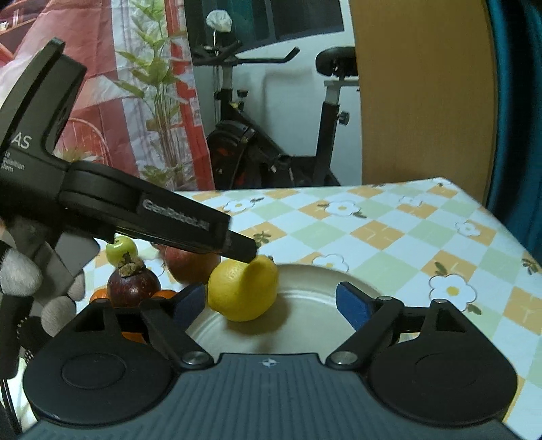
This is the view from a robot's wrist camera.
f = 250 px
estimated depth of the cream plate seen at x=304, y=325:
195 mm
estimated depth of the mangosteen seen at x=133, y=284:
206 mm
est. distance the surface at x=271, y=300 to the mangosteen seen at x=133, y=284:
127 mm
